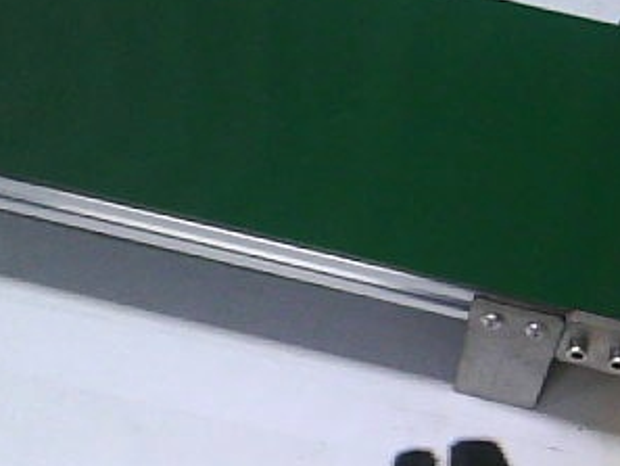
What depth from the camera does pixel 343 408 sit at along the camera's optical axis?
402 millimetres

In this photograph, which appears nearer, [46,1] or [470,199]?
[470,199]

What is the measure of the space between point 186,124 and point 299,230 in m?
0.06

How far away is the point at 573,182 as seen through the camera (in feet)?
1.24

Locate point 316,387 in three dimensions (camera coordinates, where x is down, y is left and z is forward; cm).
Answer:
(6.1, -0.3, 40.7)

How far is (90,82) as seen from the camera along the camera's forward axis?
0.41m

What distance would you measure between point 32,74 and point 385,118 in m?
0.13

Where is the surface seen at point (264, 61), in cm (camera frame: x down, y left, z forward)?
(-6.7, 1.8, 41.2)

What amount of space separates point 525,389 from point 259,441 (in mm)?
103

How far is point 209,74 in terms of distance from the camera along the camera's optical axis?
1.339 ft

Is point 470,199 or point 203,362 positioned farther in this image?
point 203,362

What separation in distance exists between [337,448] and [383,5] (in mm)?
183

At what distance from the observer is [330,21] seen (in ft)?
1.40

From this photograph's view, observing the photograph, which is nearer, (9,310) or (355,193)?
(355,193)

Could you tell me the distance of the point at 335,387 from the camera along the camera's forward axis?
1.336 feet

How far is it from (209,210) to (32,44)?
0.348 feet

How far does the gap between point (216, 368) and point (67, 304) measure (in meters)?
0.07

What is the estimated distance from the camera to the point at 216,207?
37.1 cm

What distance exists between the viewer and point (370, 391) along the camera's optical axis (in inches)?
15.97

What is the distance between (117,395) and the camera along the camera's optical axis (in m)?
0.41

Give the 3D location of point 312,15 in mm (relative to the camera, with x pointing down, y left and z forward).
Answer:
(-89, -1, 428)
